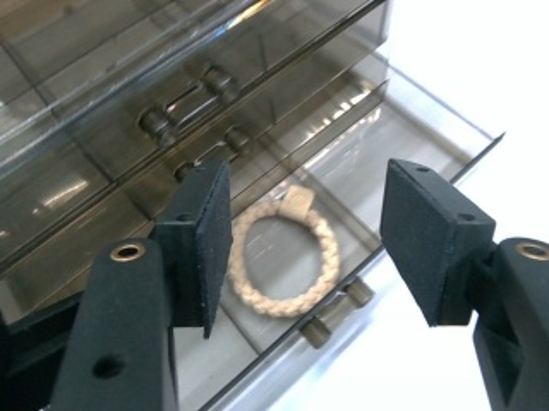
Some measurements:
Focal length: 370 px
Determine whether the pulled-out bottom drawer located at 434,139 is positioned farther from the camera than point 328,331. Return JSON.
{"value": true}
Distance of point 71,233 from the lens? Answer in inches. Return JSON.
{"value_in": 5.4}
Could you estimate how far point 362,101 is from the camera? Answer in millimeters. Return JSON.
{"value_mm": 225}
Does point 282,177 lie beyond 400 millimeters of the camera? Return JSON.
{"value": false}
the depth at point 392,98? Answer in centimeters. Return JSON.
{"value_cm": 22.5}
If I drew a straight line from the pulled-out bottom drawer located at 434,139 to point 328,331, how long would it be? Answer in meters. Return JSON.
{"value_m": 0.124}
